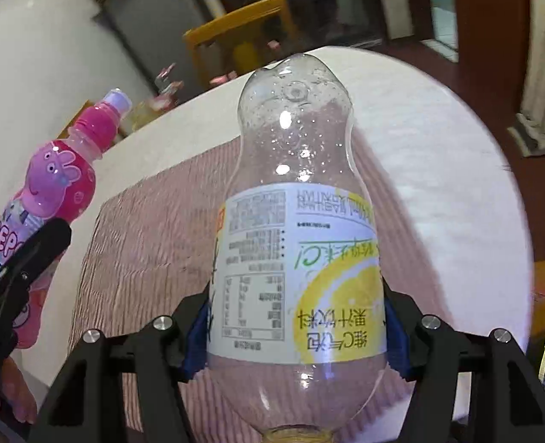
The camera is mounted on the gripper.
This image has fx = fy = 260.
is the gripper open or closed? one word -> Open
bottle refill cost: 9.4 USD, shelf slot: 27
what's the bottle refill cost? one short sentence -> The bottle refill cost is 9.4 USD.
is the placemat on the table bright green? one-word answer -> Brown
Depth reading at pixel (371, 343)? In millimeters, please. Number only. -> 65
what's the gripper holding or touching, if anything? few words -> a clear plastic bottle with a label
